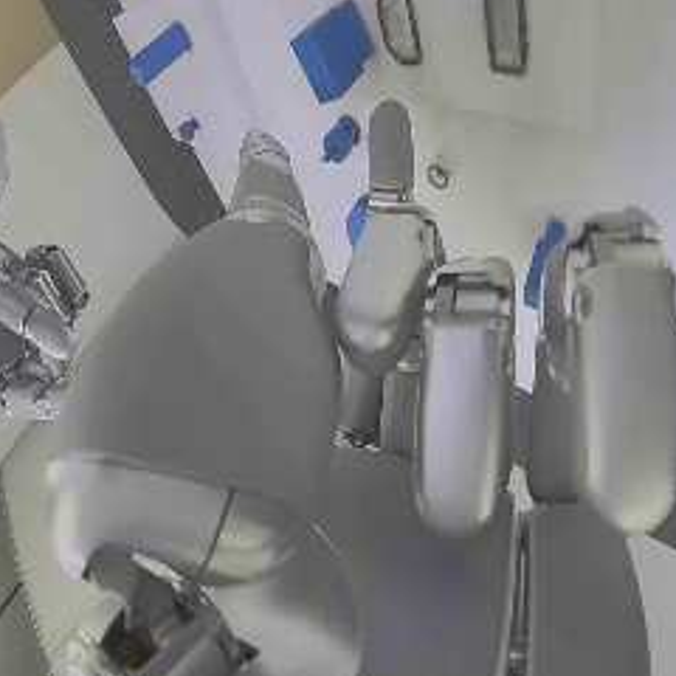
does the spot at pixel [52, 215] sit further than 80 centimeters away from the lens
(Y/N)
Y
In terms of distance to the camera, which is greater: the spot at pixel [38, 167] or the spot at pixel [181, 164]?
The spot at pixel [38, 167]
Identify the one closer to the camera: the spot at pixel [592, 142] or the spot at pixel [519, 198].
The spot at pixel [592, 142]
What is the distance between the spot at pixel [74, 246] and the spot at pixel [181, 164], measured point to point (centimetres)?
121.3 centimeters
From where this photo was taken, how far away is the spot at pixel [525, 125] (centimetres)?
10.9 centimeters
What is the true 3D distance from the spot at pixel [592, 142] to the spot at pixel [52, 215] (centimetres)?
159.7 centimeters
